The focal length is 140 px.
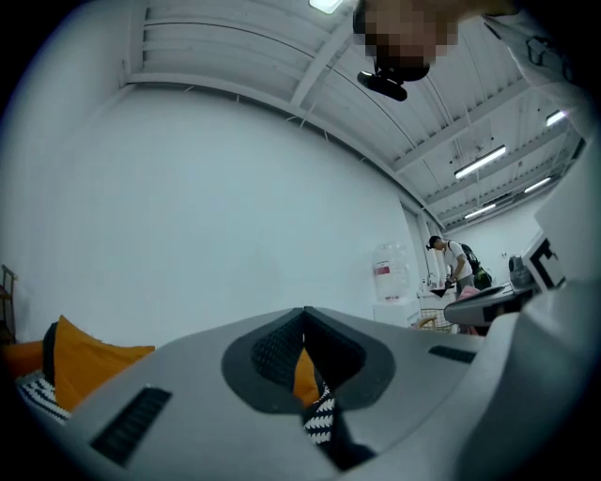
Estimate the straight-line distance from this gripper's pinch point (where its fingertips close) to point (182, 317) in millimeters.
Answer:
705

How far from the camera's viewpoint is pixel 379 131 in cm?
156.8

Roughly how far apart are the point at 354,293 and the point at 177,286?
3.552 ft

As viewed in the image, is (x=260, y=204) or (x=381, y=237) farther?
(x=381, y=237)

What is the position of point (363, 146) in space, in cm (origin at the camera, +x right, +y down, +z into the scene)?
(88.4, -132.0, 167.9)

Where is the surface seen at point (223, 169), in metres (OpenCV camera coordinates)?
(-0.489, -0.449, 0.784)

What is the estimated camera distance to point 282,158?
106.1 cm

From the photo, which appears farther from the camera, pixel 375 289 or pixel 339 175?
pixel 339 175

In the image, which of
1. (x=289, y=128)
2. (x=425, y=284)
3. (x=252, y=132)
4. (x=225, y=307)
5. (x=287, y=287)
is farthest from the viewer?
(x=425, y=284)

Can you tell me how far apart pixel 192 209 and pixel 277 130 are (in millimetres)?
1106

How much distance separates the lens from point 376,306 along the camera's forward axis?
3.236ft

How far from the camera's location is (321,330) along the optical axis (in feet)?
0.278

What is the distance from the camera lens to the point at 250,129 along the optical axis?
998mm

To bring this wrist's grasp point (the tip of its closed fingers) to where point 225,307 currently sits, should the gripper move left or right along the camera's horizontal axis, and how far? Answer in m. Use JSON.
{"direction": "left", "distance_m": 0.359}

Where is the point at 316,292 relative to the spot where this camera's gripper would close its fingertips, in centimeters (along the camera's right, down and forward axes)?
(9.1, 27.1, 72.7)

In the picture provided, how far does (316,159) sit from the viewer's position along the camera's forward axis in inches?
50.83

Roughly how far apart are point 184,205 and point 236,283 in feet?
1.629

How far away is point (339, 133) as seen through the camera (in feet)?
4.843

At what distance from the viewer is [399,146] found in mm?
1751

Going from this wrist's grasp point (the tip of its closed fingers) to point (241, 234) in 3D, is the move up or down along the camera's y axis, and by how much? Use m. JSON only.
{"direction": "up", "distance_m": 0.084}

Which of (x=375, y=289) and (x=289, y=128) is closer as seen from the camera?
(x=375, y=289)

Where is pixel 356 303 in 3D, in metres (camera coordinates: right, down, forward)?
(0.411, 0.474, 0.958)

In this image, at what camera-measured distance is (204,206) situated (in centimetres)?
66.8

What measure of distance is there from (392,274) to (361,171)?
54.93 inches

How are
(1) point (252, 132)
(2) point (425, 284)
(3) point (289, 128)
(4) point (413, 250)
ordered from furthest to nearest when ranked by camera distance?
(4) point (413, 250) → (2) point (425, 284) → (3) point (289, 128) → (1) point (252, 132)

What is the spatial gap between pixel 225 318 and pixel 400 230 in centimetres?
218.0

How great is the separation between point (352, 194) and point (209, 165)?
128.1cm
